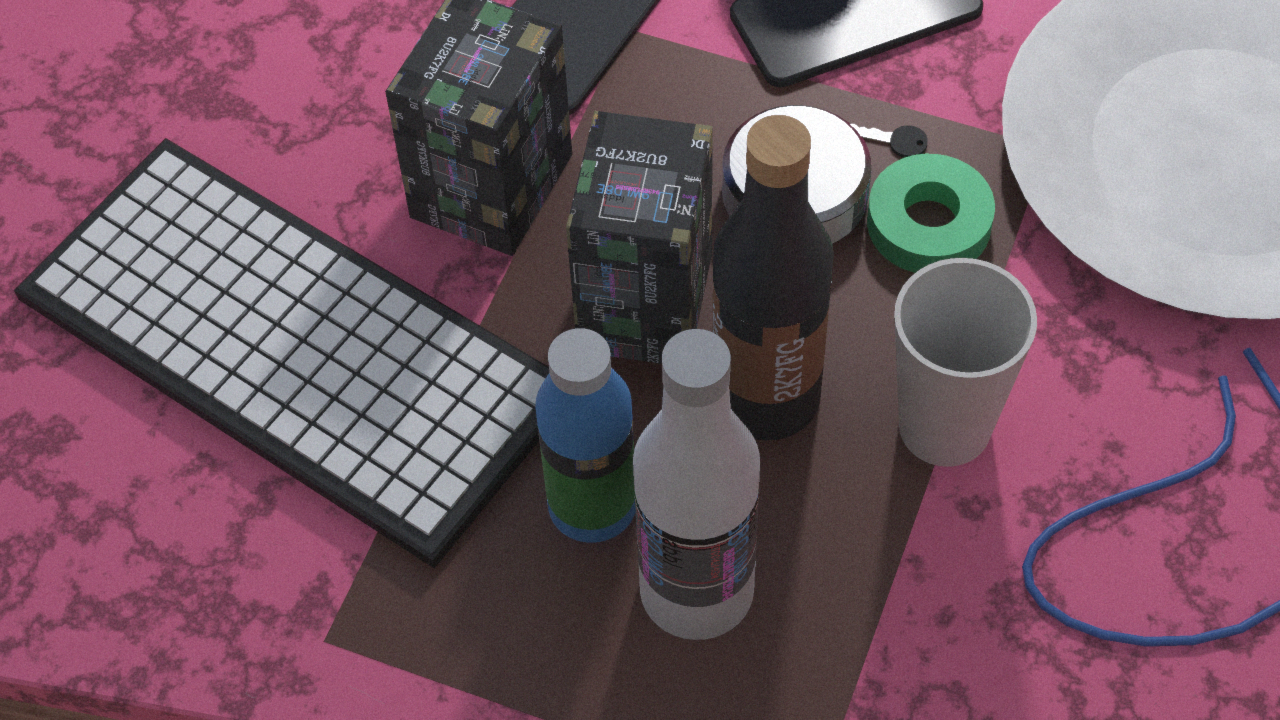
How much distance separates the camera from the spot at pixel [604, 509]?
45.4 inches
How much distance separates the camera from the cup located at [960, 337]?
46.7 inches
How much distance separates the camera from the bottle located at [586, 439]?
42.9 inches
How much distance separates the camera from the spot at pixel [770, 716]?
44.4 inches
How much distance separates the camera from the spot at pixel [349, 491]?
46.7 inches
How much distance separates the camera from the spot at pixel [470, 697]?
44.8 inches
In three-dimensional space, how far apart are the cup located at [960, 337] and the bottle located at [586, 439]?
8.8 inches
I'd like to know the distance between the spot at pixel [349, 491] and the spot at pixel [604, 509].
5.5 inches
